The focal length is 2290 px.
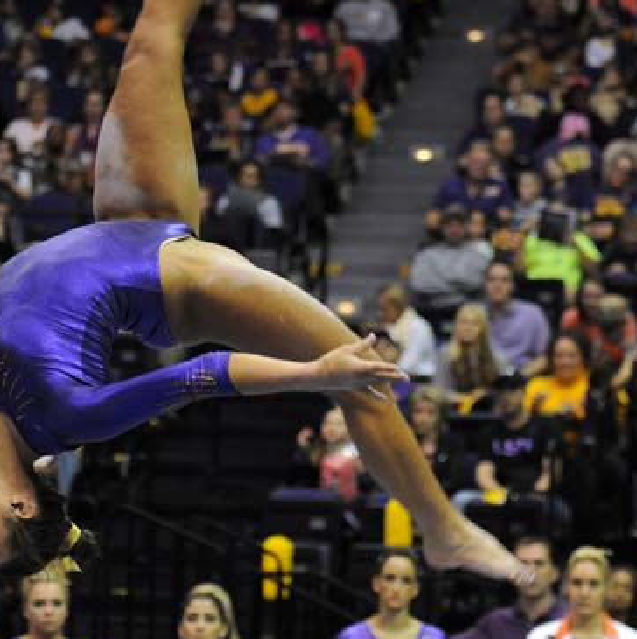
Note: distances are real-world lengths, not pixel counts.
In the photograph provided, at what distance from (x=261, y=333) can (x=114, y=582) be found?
6.36m

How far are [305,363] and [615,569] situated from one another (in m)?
4.85

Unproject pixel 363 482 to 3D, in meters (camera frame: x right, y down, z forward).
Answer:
(0.22, 0.82, 11.54)

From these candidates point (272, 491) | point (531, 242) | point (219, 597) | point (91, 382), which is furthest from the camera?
point (531, 242)

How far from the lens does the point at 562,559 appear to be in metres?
10.9

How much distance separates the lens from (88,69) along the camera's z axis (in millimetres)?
17470

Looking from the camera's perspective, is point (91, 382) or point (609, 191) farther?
point (609, 191)

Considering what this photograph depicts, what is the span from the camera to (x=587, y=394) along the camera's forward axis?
1159 centimetres

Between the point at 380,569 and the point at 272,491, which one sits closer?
the point at 380,569

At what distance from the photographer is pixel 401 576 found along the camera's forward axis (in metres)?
9.35

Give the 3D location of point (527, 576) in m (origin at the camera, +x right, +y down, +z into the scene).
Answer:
(0.54, 0.67, 6.00)

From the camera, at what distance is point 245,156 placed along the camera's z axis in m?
15.7

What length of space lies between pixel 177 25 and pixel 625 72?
11504 mm

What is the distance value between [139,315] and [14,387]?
388mm

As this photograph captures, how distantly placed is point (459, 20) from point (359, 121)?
329 cm

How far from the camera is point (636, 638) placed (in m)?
9.33

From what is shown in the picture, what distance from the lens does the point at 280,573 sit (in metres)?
10.1

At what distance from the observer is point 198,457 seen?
13.1m

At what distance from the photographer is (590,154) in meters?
15.4

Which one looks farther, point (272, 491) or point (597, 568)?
point (272, 491)

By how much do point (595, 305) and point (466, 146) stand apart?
157 inches

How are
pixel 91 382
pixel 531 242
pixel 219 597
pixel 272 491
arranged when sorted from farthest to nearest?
pixel 531 242, pixel 272 491, pixel 219 597, pixel 91 382

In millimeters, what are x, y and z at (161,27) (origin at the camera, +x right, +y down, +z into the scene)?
(-424, -792, 6191)
